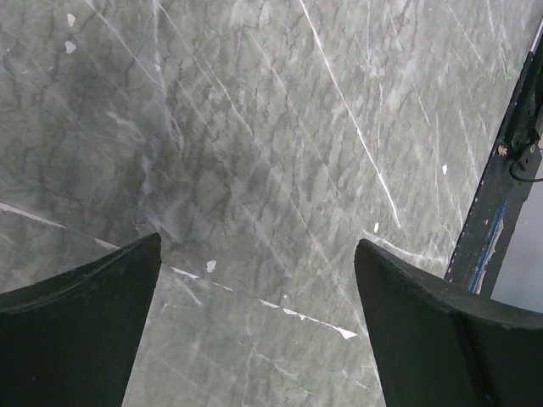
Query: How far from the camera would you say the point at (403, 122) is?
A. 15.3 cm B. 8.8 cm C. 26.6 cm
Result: C
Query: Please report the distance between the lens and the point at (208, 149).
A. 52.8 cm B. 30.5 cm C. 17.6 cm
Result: C
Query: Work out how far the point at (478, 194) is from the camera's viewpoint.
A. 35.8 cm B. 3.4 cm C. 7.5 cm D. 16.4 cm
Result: A
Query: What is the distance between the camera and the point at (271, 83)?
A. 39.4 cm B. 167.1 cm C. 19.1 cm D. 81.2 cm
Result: C
